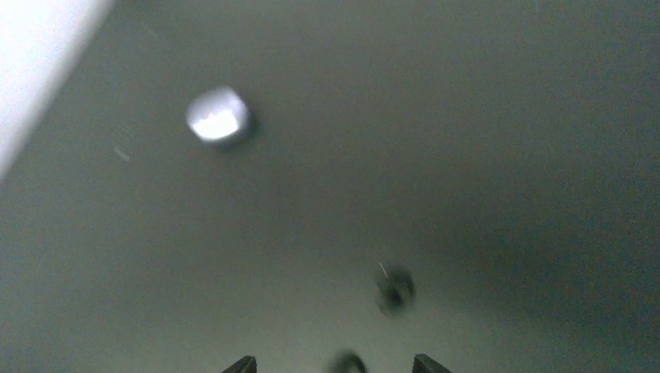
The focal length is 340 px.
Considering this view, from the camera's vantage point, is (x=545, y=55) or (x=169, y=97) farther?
(x=169, y=97)

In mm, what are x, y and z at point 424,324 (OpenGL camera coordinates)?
(61, -85, -209)

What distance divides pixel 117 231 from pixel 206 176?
0.117m

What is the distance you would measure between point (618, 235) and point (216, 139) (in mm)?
317

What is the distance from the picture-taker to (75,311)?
0.327m

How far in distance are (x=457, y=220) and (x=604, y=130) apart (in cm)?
10.7

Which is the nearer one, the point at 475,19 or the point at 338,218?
the point at 338,218

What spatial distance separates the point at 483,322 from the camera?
0.198 meters

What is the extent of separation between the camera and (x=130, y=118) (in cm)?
41.5

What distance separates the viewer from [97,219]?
366 millimetres

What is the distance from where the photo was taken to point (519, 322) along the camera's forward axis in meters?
0.191

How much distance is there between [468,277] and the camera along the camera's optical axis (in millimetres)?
210

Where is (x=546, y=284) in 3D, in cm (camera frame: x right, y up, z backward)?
(12.8, -5.6, -19.3)

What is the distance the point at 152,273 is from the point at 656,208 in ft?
1.219

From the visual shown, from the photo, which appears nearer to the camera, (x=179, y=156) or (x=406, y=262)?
(x=406, y=262)

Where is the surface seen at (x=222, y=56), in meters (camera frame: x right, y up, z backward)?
(-0.120, 0.153, -0.390)

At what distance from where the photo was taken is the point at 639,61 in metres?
0.219

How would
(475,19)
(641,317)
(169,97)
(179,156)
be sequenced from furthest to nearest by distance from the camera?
(169,97), (179,156), (475,19), (641,317)

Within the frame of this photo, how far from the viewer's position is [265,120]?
325 mm

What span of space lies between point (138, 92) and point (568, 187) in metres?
0.465

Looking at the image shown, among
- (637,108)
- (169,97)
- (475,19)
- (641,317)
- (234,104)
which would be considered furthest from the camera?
(169,97)

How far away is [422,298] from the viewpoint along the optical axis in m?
0.215

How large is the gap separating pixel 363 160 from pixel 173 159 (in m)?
0.209
